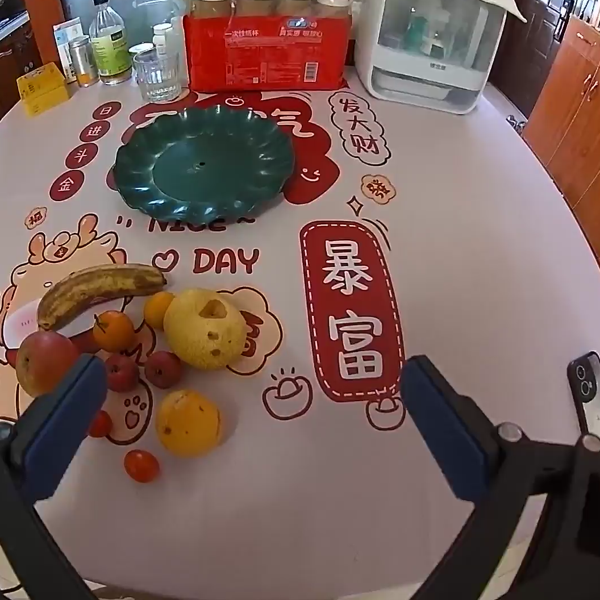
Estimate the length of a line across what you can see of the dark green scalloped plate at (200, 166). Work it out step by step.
Physical span ≈ 23.7 cm
Edges: (113, 176), (293, 154)
Span in pixels = √((293 - 113)² + (176 - 154)²) = 181 px
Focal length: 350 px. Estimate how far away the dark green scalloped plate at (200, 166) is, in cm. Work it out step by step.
Distance from the camera = focal length × physical span / span in pixels = 350 × 23.7 / 181 = 45.8 cm
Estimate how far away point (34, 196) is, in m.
0.43
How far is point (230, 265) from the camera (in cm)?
36.9
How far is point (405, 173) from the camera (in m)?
0.46
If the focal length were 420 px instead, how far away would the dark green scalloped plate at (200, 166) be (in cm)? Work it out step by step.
Distance from the camera = focal length × physical span / span in pixels = 420 × 23.7 / 181 = 55.0 cm
